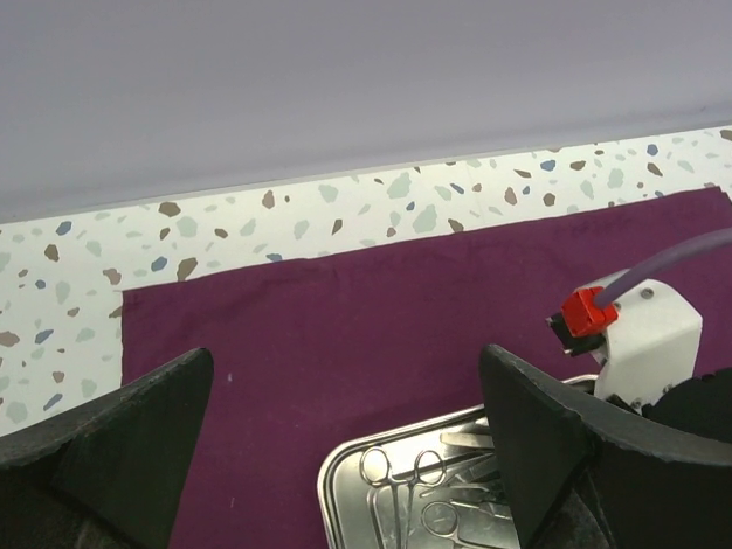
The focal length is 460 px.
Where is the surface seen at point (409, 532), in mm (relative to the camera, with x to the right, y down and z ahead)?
(33, 191, 334)

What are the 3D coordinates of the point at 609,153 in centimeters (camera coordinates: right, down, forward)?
(26.1, -12.9, 48.1)

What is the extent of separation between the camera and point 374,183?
45.5 cm

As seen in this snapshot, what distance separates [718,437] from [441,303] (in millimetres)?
270

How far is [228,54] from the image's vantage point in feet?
1.095

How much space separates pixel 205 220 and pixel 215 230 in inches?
0.63

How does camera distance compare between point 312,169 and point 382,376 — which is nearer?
point 382,376

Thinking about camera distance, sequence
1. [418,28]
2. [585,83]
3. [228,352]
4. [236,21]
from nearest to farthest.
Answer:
[236,21]
[418,28]
[228,352]
[585,83]

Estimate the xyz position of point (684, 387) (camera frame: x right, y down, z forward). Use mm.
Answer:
(115, 41, 161)

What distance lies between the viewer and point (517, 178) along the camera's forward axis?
46.4 centimetres

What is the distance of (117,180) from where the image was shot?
0.435 meters

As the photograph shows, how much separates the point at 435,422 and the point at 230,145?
30.3 centimetres

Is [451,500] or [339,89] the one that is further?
[339,89]

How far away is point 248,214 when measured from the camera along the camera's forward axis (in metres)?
0.437

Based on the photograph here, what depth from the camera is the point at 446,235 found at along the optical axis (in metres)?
0.432

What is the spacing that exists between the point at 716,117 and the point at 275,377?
55.4 centimetres

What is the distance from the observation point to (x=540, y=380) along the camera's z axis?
107 millimetres

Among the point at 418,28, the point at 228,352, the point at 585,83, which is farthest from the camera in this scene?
the point at 585,83

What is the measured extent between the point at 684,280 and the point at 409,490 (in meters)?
0.320

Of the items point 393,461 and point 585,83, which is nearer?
point 393,461

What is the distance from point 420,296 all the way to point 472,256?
0.065 meters

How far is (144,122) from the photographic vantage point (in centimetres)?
37.8

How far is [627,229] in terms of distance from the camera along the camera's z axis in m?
0.441
